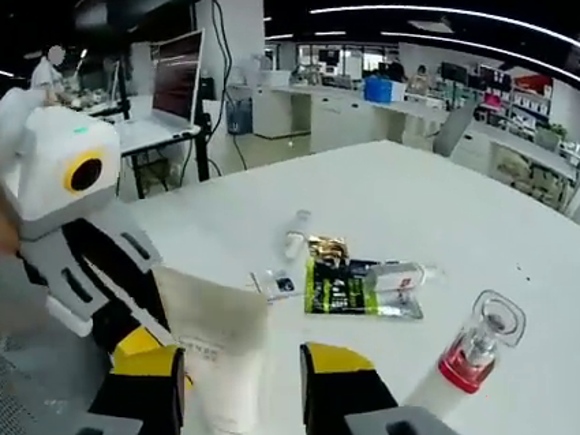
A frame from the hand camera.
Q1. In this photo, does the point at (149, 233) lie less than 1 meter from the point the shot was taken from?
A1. Yep.

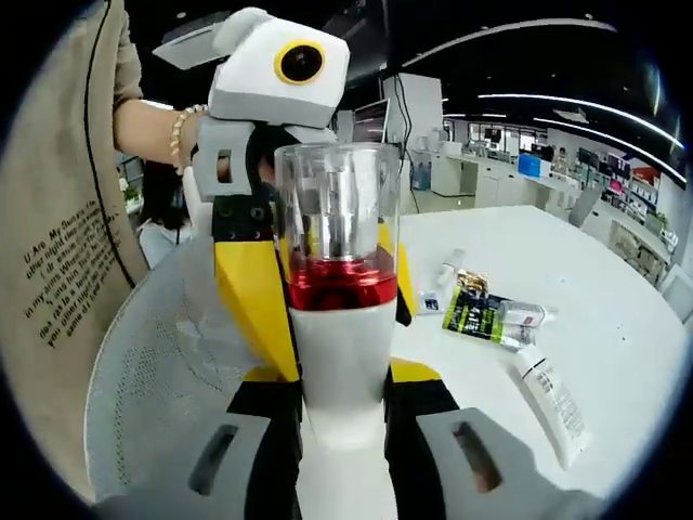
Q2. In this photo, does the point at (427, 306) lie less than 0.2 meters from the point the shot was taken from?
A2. Nope.

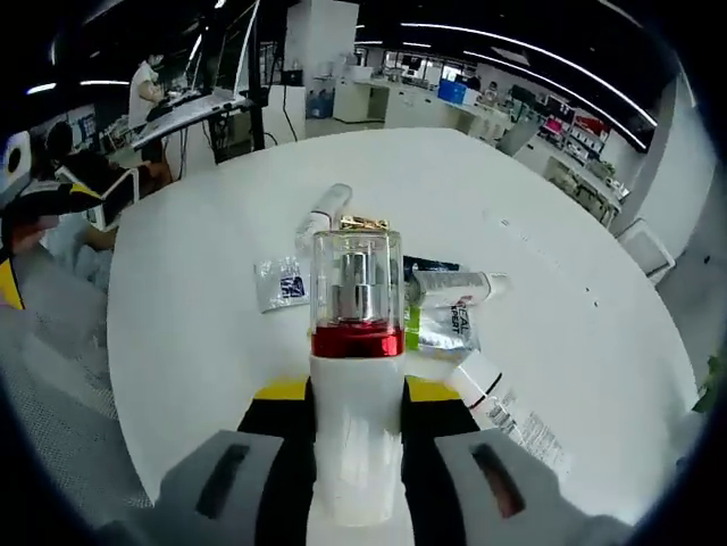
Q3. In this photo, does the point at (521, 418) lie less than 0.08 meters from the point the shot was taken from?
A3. Nope.

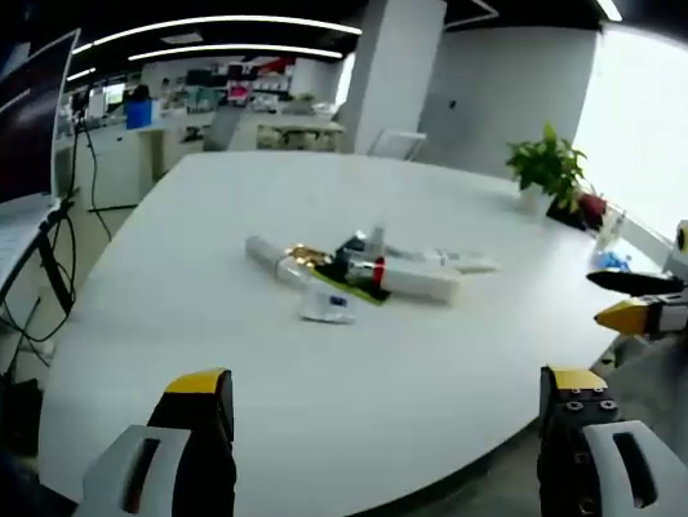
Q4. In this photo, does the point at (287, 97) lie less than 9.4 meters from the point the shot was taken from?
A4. Yep.

